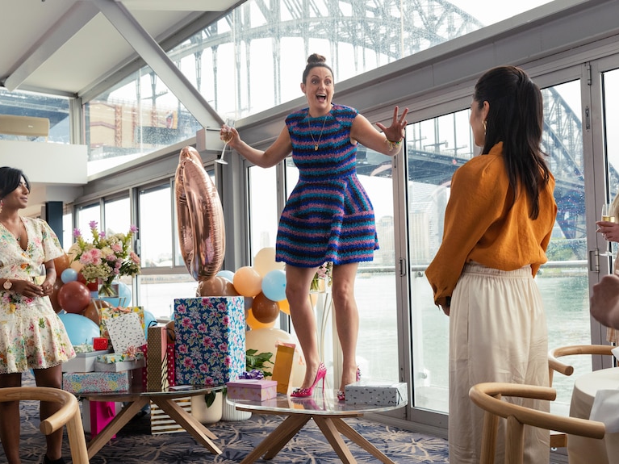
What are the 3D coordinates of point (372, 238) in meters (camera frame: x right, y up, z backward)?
(0.27, -0.03, -2.86)

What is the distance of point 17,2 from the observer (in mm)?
6017

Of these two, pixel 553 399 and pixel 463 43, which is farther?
pixel 463 43

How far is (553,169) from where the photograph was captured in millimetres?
3310

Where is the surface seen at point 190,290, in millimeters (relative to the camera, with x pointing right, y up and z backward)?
(-1217, -601, -6819)

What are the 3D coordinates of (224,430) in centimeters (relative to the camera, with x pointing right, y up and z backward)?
(-51, -119, -402)

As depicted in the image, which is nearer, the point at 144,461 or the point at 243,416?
the point at 144,461

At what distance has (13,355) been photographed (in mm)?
2881

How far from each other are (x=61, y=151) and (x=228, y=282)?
198 inches

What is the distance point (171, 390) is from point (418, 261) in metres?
1.66

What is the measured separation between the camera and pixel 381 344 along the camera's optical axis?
14.1ft

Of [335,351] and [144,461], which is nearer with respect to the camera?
[144,461]

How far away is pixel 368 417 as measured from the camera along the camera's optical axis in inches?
169

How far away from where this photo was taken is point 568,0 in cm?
304

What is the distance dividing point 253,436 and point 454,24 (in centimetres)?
264

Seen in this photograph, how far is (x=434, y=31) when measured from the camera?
3.98m

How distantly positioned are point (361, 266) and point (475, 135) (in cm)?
242

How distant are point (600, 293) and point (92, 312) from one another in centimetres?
479

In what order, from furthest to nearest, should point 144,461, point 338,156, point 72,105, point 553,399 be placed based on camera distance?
point 72,105
point 144,461
point 338,156
point 553,399

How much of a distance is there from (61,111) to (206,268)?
641 cm

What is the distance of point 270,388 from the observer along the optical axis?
2.84 meters

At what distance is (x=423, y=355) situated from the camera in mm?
4003

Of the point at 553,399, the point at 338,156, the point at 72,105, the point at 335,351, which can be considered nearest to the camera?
the point at 553,399
